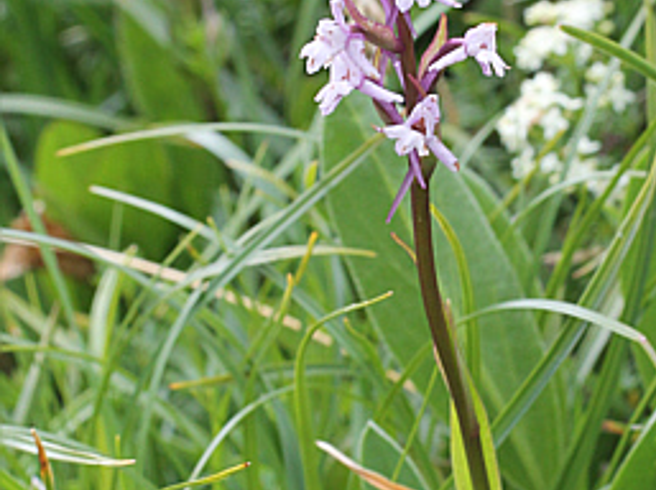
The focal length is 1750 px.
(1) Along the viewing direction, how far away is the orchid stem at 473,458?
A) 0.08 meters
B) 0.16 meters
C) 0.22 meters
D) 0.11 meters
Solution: C
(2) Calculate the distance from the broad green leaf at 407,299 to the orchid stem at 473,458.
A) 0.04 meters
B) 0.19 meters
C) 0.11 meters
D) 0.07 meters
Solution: D
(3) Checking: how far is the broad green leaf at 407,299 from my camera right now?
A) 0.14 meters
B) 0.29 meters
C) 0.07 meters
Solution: B
